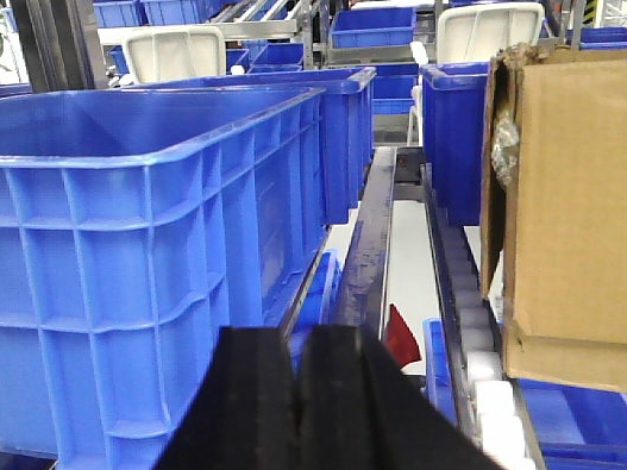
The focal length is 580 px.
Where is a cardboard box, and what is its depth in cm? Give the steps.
Location: (581, 223)
Edge pixels: (578, 52), (578, 383)
Size in the image = 383 - 52 = 331 px
Actual size: about 19.4 cm
Depth = focal length * actual size / size in the image = 580 * 19.4 / 331 = 34.0 cm
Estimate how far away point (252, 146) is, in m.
0.360
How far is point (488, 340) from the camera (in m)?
0.422
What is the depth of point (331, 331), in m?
0.112
